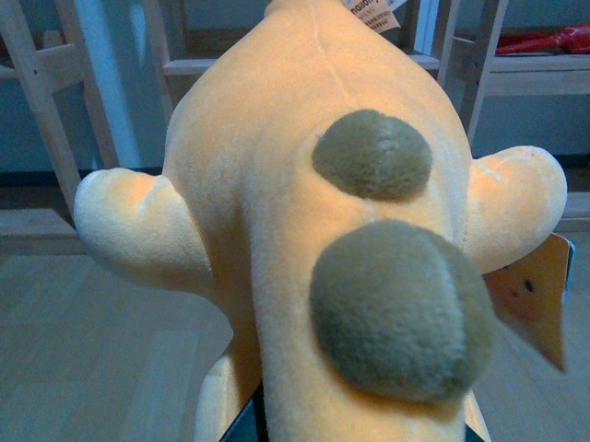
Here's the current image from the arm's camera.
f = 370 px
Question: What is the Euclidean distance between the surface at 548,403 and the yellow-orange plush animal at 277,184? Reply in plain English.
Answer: The estimated distance from the yellow-orange plush animal at 277,184 to the surface at 548,403 is 0.818m.

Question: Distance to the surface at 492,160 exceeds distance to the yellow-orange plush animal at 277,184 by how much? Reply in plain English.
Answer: The extra depth of the surface at 492,160 over the yellow-orange plush animal at 277,184 is 0.063m.

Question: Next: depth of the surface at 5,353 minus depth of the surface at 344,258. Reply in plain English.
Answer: The depth of the surface at 5,353 exceeds that of the surface at 344,258 by 0.697m.

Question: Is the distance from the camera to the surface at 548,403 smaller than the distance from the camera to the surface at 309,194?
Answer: No

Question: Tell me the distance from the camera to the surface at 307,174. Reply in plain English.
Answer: The scene depth at the surface at 307,174 is 0.065m.

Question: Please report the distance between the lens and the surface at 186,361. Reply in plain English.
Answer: The surface at 186,361 is at a depth of 0.722m.

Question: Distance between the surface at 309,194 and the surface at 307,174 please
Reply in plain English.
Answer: The direct distance between the surface at 309,194 and the surface at 307,174 works out to 0.004m.

